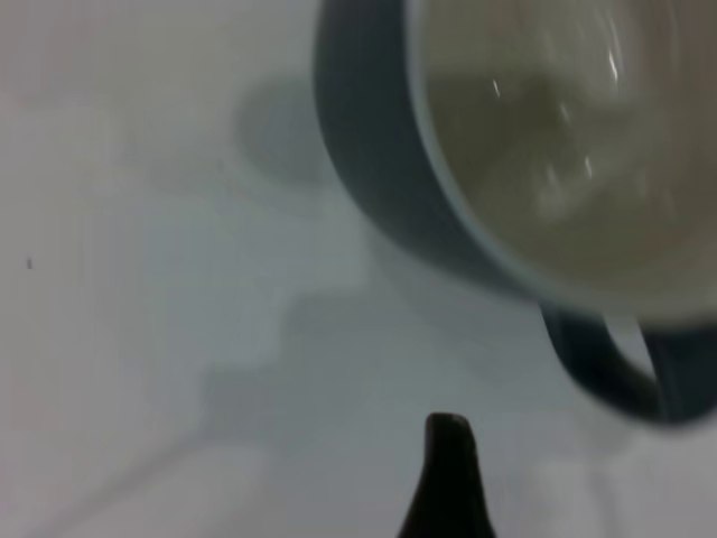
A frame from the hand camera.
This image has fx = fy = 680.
Distance from the surface at column 406, row 254 to the surface at column 249, row 107 (cm)? Roughly is fine.

About 6cm apart.

Need depth of the surface at column 280, row 363 from the camera. (Unit: cm) Roughly is fine.

It's 19cm away.

What's the camera depth reading for the surface at column 249, row 107 (cm)? Roughly is fine.

Roughly 18cm from the viewpoint.

which is deeper the surface at column 701, row 471 or the surface at column 177, row 288

Looks like the surface at column 701, row 471.

